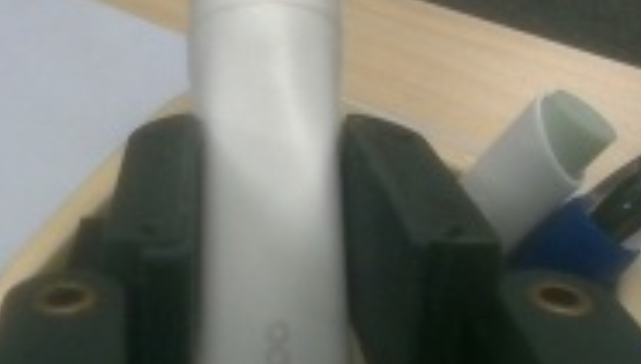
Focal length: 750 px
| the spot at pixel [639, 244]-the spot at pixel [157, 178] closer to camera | The spot at pixel [157, 178]. |
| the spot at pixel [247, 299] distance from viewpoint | 8 cm. |
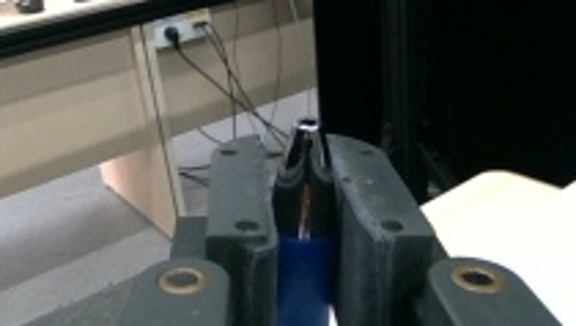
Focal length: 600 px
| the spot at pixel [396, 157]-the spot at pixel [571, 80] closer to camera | The spot at pixel [571, 80]. |
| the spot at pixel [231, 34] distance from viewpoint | 164 cm. |
